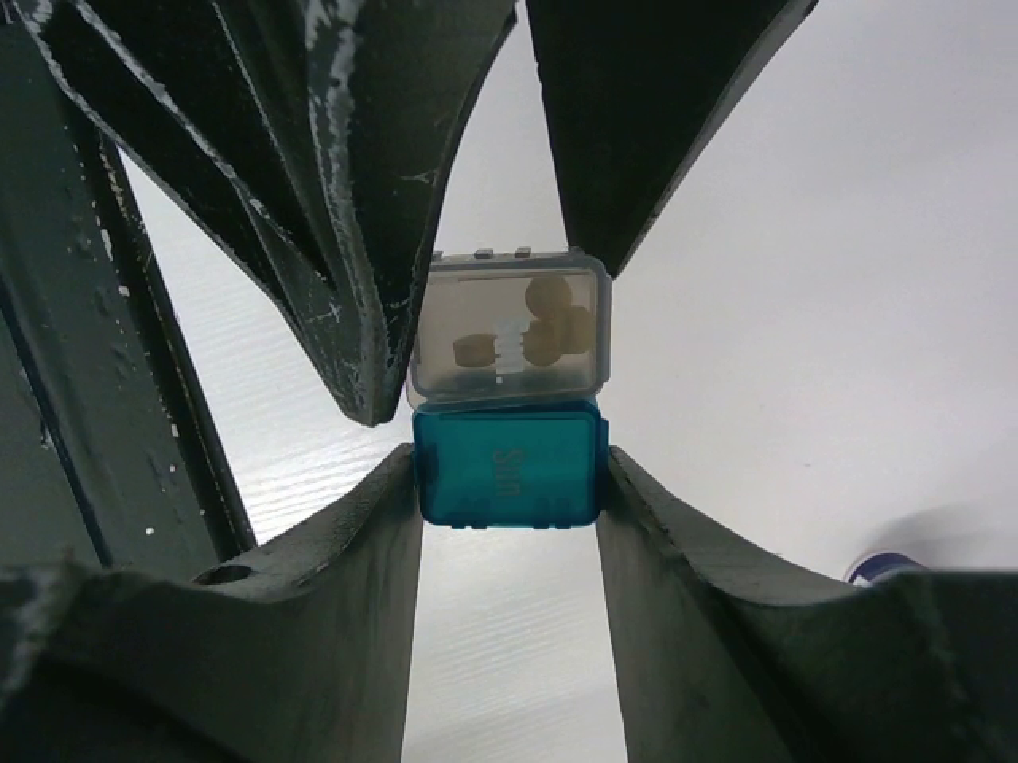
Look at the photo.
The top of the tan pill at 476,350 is 21 centimeters above the tabletop.
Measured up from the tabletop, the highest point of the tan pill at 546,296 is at 22 centimeters.
